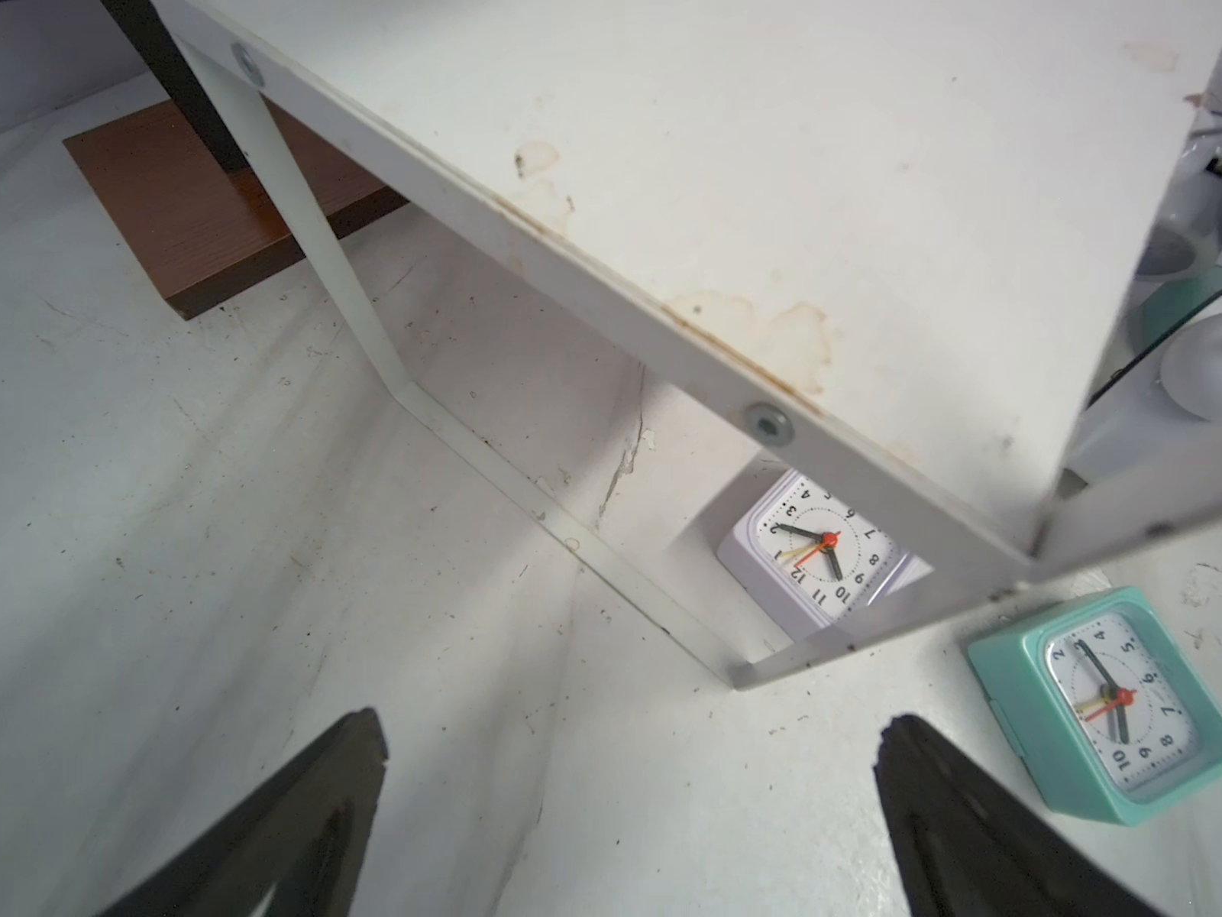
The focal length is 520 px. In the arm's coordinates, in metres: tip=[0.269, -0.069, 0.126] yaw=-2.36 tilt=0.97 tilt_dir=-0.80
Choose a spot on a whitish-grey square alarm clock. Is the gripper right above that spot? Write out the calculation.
Whitish-grey square alarm clock: at (814, 562)
Where the gripper would land: (636, 749)
Offset right in the picture ~ 0.077 m
Offset up in the picture ~ 0.066 m
Picture right, in the arm's axes = (cos(yaw), sin(yaw)) = (cos(-2.36), sin(-2.36)) = (-0.710, -0.704)
Picture up, in the arm's axes = (-sin(yaw), cos(yaw)) = (0.704, -0.710)
Move = offset right * picture right + offset up * picture up = 0.077 * (-0.710, -0.704) + 0.066 * (0.704, -0.710) = (-0.008, -0.101) m
New position = tip + move = (0.269, -0.069) + (-0.008, -0.101) = (0.261, -0.170) m
Length of the move = sqrt((-0.008)**2 + (-0.101)**2) = 0.101 m
Lined up (within 0.02 m)? 0.101 >= 0.02, so no
